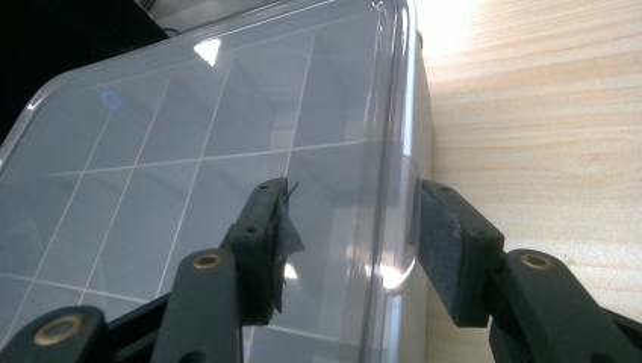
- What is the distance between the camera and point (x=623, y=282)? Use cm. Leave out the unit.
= 13.6
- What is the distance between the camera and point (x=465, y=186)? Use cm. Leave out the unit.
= 17.8
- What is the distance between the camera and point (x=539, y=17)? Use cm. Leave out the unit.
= 19.4
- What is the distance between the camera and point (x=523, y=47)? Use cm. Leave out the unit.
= 19.2
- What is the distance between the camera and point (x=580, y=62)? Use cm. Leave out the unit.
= 17.5
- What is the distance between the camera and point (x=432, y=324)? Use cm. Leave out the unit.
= 16.0
